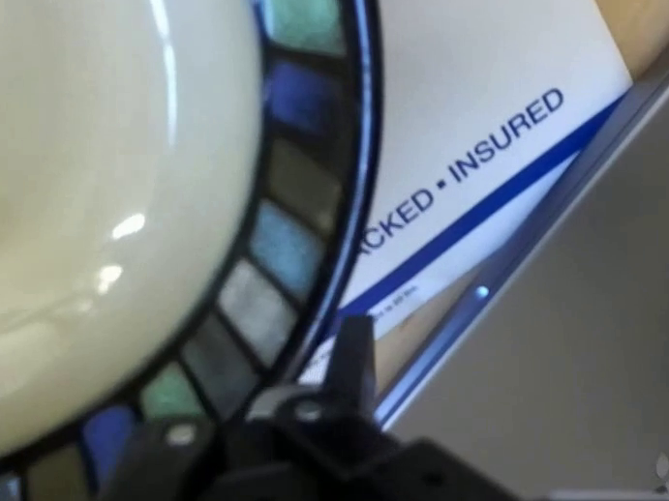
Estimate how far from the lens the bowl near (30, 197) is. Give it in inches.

Around 6.3 inches.

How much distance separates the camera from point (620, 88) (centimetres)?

Around 18.2 centimetres.

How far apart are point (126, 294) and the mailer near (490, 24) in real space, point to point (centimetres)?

Around 10.6 centimetres.

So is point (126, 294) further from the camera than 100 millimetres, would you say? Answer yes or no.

Yes.

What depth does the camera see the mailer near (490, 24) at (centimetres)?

Around 16.7 centimetres.

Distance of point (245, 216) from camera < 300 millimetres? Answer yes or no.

Yes.

